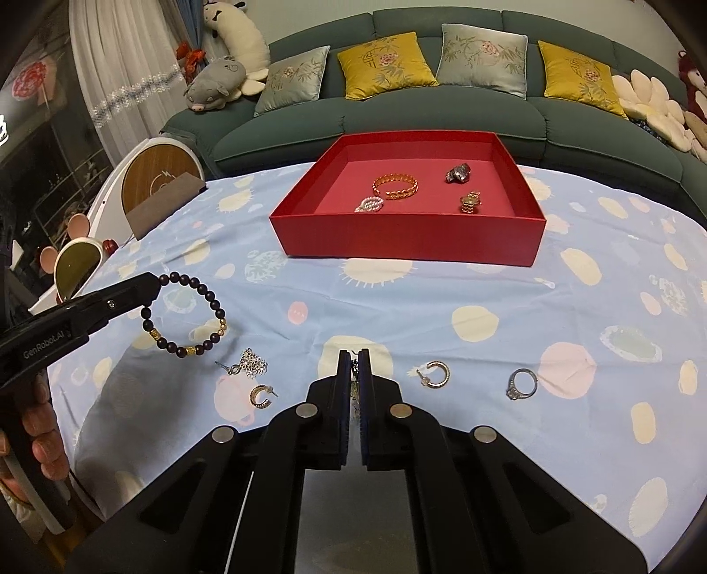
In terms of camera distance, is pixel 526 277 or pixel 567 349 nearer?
pixel 567 349

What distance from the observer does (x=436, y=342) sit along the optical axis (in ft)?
0.58

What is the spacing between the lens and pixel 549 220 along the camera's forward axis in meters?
0.23

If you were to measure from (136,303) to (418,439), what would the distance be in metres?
0.17

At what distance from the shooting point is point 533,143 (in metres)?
0.64

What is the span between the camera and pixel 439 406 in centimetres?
14.6

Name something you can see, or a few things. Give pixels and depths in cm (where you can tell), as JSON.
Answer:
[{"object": "flower earring", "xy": [249, 364], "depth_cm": 19.4}, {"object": "gold charm", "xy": [469, 203], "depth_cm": 25.4}, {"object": "gold bracelet", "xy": [395, 186]}, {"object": "dark bead bracelet", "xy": [185, 316]}, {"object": "ring", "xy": [522, 383]}, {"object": "red tray", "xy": [407, 247], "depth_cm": 22.5}]

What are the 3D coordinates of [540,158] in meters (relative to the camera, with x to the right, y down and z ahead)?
(0.630, -0.433, 0.682)

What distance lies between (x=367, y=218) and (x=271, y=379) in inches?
5.64

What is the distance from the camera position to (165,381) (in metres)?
0.19

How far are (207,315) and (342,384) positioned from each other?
7.94 inches

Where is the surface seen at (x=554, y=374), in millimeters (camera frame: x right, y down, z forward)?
(132, 58, 136)

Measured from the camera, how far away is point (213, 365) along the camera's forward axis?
0.20 m

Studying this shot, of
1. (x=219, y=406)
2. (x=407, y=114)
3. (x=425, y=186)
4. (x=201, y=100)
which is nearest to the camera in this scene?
(x=219, y=406)

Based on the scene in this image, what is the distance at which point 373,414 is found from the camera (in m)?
0.08

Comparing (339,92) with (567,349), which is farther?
(339,92)

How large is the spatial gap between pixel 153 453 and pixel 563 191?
0.53 metres

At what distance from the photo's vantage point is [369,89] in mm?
966
